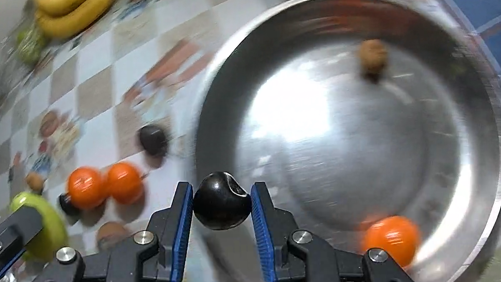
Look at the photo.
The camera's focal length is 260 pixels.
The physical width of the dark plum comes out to 2.6cm.
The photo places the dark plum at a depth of 11.1cm.
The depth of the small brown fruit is 15.2cm.
